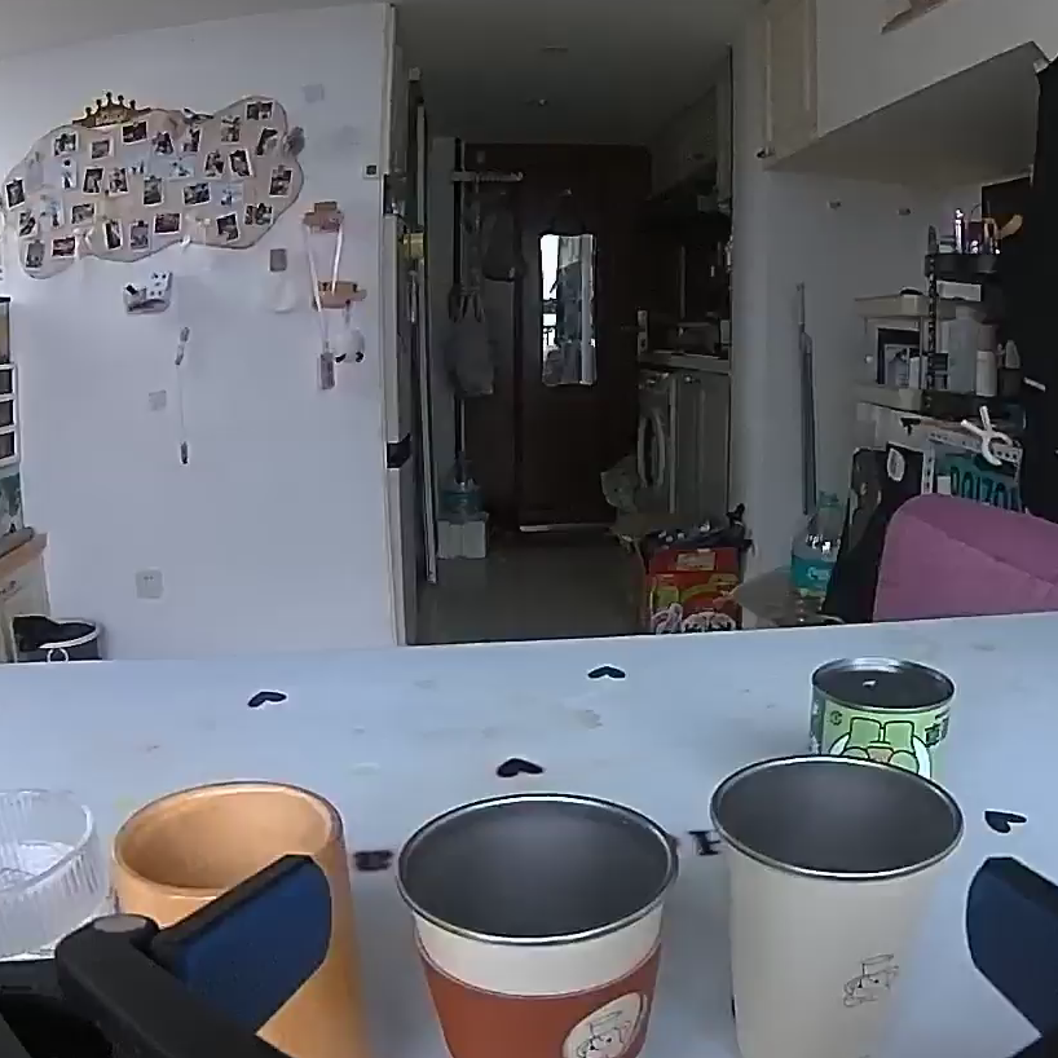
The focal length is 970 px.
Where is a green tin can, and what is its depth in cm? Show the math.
Pixel: (877, 709)
Edge pixels: (812, 697), (949, 725)
Apparent size = sqrt((949 - 812)^2 + (725 - 697)^2) = 140 px
Actual size ≈ 7.3 cm
Depth = focal length * actual size / apparent size = 970 * 7.3 / 140 = 50.6 cm
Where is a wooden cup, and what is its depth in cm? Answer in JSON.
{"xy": [194, 842], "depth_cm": 28.4}
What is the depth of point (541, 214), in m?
4.465
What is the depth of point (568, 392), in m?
4.773
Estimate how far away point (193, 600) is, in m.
2.624
